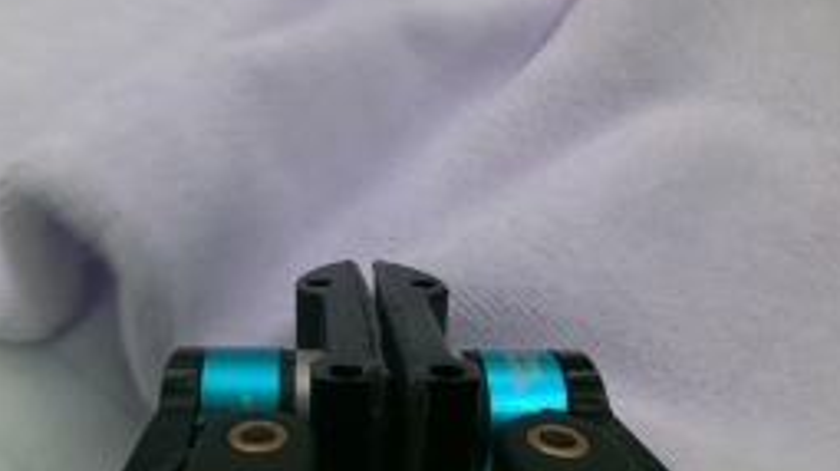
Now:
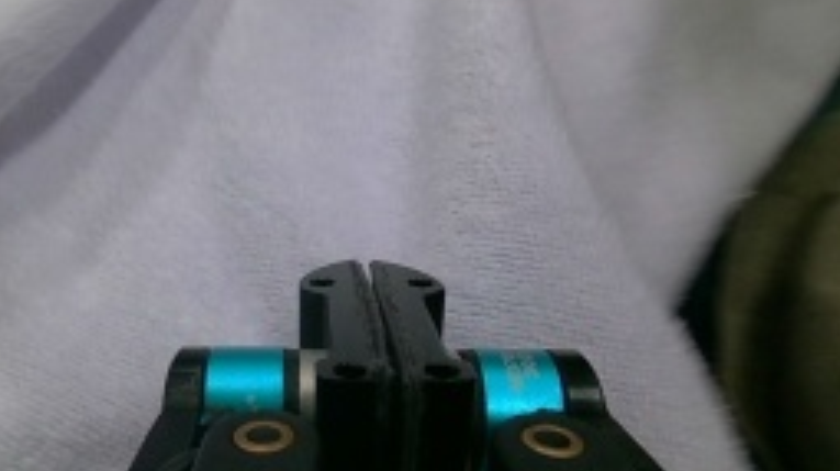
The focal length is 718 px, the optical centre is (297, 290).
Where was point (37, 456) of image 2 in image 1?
out of view
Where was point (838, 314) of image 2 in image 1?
out of view
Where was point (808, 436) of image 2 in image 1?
out of view
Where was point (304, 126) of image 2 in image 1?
out of view
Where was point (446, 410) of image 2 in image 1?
on the gripper
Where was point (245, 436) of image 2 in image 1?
on the gripper
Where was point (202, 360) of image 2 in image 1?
on the gripper
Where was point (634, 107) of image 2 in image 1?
out of view
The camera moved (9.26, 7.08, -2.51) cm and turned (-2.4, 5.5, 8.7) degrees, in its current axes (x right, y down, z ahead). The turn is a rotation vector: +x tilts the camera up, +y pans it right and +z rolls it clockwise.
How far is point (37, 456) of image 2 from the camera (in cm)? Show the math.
In image 1: out of view, so can't triangulate
Depth ≈ 9.8 cm
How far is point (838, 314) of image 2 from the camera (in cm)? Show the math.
In image 1: out of view, so can't triangulate
Depth ≈ 20.9 cm
